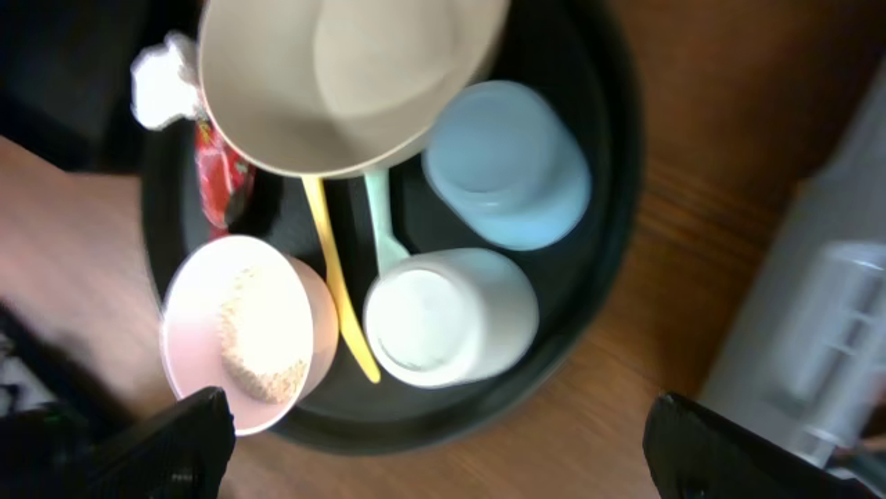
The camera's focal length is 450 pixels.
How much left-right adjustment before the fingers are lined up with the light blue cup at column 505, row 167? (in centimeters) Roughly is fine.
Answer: Right 3 cm
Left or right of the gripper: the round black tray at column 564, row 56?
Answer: Right
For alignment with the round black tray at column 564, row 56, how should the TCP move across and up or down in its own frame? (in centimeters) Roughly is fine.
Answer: Right 7 cm and up 6 cm
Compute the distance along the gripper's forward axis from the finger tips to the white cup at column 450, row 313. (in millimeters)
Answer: 88 mm
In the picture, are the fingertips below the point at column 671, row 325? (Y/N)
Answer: Y
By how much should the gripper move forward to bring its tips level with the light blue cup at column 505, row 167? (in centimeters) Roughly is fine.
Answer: 11 cm
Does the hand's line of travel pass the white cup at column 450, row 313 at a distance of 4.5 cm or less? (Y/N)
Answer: Y
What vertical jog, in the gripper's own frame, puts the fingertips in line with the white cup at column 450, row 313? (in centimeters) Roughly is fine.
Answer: Down 3 cm
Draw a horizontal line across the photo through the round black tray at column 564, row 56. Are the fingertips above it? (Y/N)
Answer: N
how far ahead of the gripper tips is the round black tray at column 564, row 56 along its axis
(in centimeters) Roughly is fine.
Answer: 22 cm
